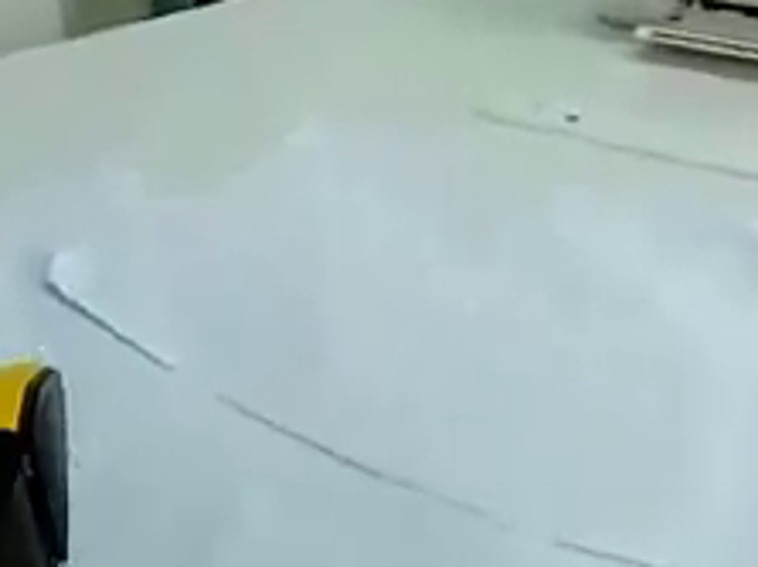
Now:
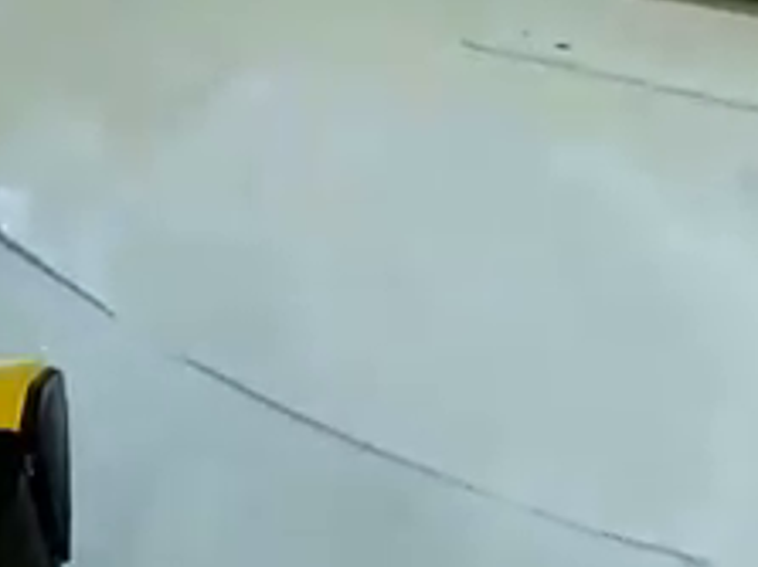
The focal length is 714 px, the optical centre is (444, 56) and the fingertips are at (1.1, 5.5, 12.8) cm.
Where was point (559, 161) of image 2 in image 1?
[567, 223]
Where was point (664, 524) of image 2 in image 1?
[659, 544]
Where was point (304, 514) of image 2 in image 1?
[333, 534]
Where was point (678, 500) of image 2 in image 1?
[673, 522]
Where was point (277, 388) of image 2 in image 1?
[304, 424]
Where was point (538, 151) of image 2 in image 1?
[547, 214]
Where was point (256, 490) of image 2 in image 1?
[292, 514]
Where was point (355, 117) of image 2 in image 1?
[381, 187]
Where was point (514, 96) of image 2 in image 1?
[526, 163]
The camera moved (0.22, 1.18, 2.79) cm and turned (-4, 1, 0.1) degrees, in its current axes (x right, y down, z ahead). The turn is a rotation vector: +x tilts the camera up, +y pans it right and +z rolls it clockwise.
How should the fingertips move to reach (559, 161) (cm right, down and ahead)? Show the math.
In image 1: (567, 223)
Lens distortion: too large to triangulate
Estimated depth: about 31.2 cm
Right of the camera = (x - centre x) * depth / focal length = (559 - 444) * 31.2 / 714 = 5.0 cm
Down from the camera = (y - centre y) * depth / focal length = (161 - 56) * 31.2 / 714 = 4.6 cm
From the fingertips = (right, down, depth) - fingertips = (5.0, 4.6, 31.2) - (1.1, 5.5, 12.8) = (3.9, -0.9, 18.4) cm
Would the fingertips close on that exact spot? no
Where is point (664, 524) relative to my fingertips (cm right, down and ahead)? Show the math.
In image 1: (659, 544)
Lens distortion: too large to triangulate
Estimated depth: about 13.6 cm
Right of the camera: about 5.2 cm
Down from the camera: about 11.1 cm
From the fingertips = (right, down, depth) - fingertips = (5.2, 11.1, 13.6) - (1.1, 5.5, 12.8) = (4.1, 5.6, 0.8) cm
Would the fingertips close on that exact spot? no
